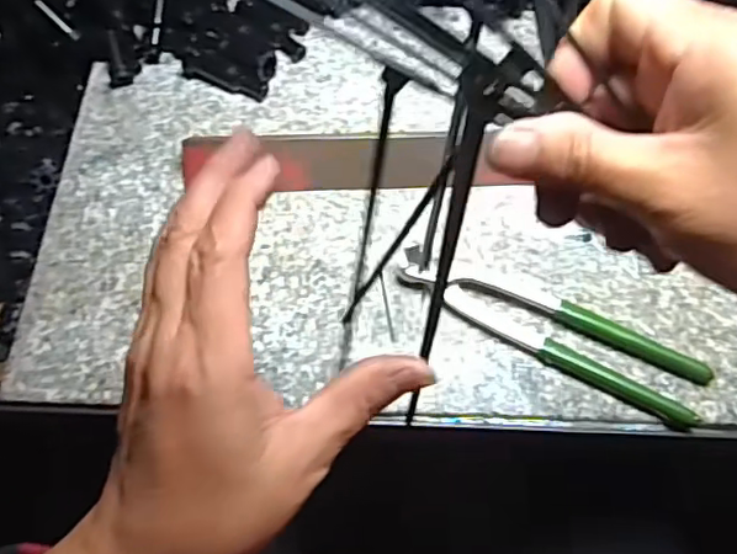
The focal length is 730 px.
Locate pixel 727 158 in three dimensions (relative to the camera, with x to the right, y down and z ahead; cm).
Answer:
(9.4, -3.1, 18.9)

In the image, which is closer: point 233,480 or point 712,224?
point 712,224

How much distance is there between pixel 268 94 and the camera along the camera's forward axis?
21.59 inches

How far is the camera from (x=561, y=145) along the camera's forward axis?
0.213 meters

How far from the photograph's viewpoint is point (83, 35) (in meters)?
0.567

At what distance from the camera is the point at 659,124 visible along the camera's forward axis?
0.683 ft

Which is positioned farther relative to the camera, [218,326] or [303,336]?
[303,336]

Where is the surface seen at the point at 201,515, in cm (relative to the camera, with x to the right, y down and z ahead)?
(-5.2, 7.5, 22.7)

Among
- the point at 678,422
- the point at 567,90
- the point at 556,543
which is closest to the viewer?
the point at 567,90

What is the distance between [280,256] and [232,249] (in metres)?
0.247

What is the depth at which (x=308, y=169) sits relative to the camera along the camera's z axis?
539 millimetres

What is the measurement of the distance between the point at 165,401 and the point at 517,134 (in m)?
0.135

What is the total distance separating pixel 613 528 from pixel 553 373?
289mm

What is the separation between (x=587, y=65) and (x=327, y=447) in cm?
15.0

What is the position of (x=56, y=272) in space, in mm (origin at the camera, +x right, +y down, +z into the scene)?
(-202, -3, 471)

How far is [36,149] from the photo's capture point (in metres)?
0.549

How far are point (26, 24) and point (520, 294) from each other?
0.416 m

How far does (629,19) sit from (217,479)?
0.186 metres

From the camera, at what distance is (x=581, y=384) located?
17.33 inches

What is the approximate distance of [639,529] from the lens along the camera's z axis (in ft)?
2.114

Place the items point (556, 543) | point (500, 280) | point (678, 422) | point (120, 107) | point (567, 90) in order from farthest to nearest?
point (556, 543)
point (120, 107)
point (500, 280)
point (678, 422)
point (567, 90)

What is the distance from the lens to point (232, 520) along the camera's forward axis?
233mm

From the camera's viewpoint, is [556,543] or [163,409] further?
[556,543]
